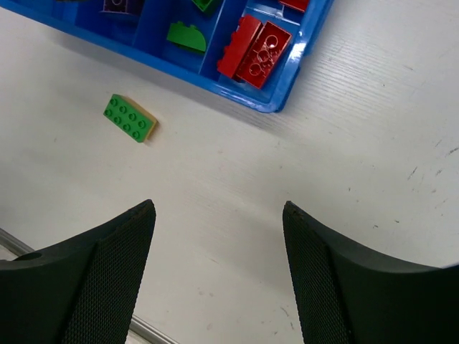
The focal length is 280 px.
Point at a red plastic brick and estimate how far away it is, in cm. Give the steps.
Position in the image: (271, 42)
Edge pixels: (248, 81), (280, 28)
Size in the image = √((280 - 248)² + (81 - 28)²) = 62 px
True size ≈ 6.2 cm
Distance = focal length · true size / size in the image = 280 · 6.2 / 62 = 28.0 cm
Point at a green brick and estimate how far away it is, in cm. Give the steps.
Position in the image: (130, 117)
Edge pixels: (109, 102), (150, 132)
Size in the image = √((150 - 109)² + (132 - 102)²) = 51 px
True size ≈ 6.5 cm
Distance = focal length · true size / size in the image = 280 · 6.5 / 51 = 35.7 cm
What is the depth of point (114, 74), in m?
0.382
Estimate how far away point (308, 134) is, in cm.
32.5
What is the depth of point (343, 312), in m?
0.070
